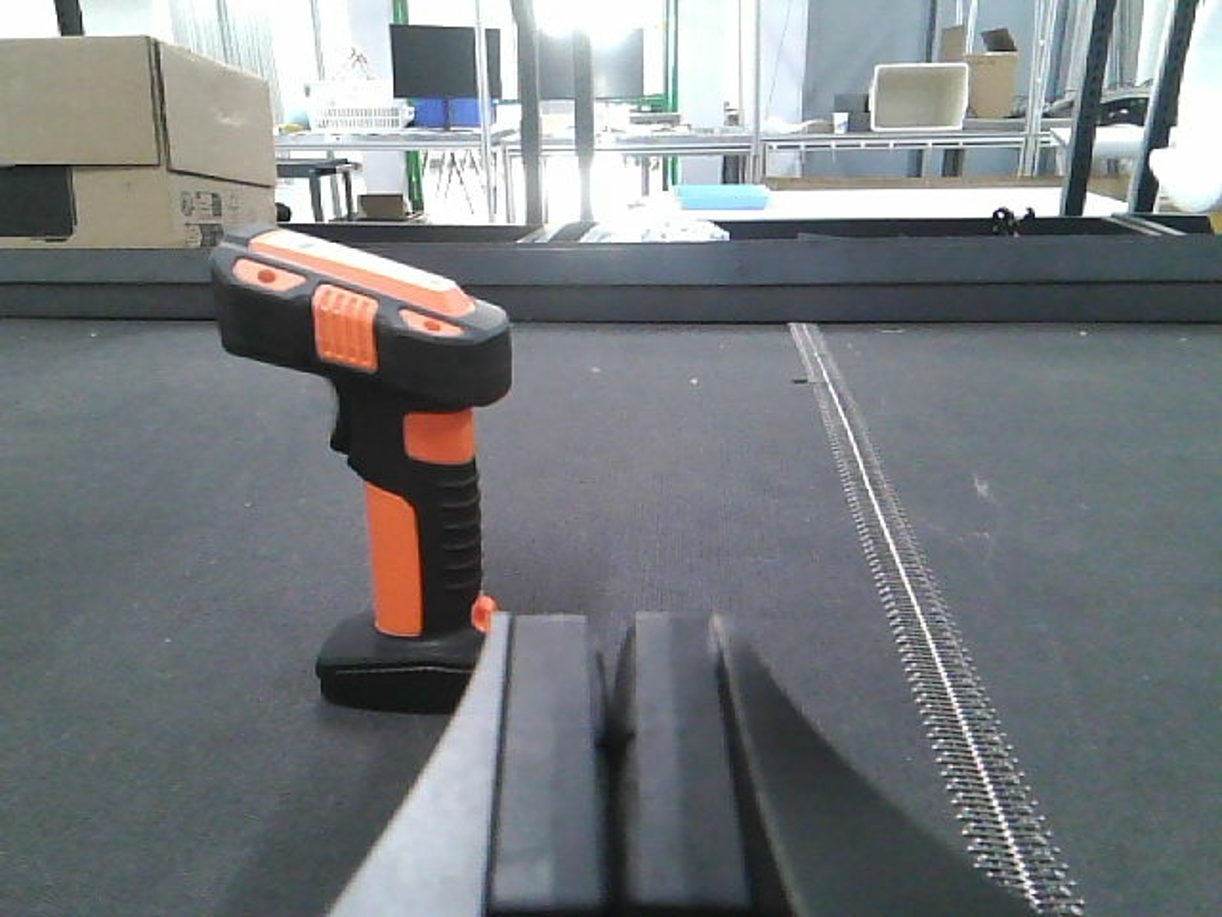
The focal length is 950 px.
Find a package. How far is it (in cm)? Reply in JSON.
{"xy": [134, 138], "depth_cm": 100.4}
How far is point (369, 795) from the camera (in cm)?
33.8
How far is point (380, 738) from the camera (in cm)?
36.7
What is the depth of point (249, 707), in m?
0.39
